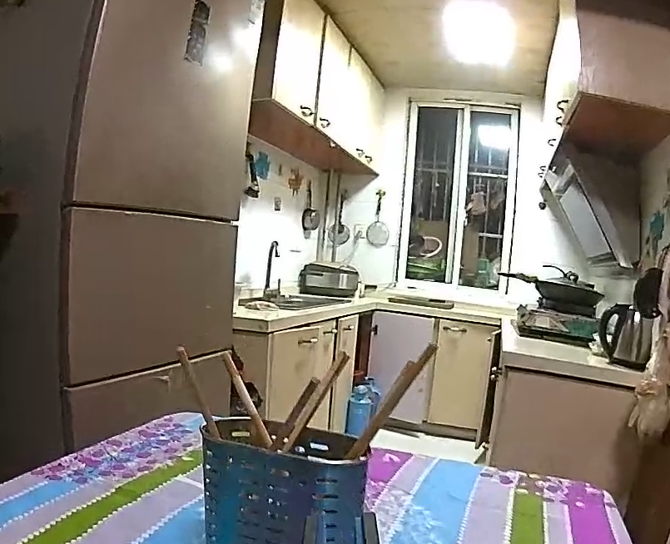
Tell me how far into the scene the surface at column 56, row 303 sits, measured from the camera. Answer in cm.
Estimated at 89.2 cm.
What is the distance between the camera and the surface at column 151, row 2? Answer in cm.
I'd say 97.1 cm.
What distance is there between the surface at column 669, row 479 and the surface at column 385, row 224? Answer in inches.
Around 104.8 in.
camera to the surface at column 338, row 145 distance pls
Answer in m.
Somewhere near 2.774 m.
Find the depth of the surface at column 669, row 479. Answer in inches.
Estimated at 45.2 in.
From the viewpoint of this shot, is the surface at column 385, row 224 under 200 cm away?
No
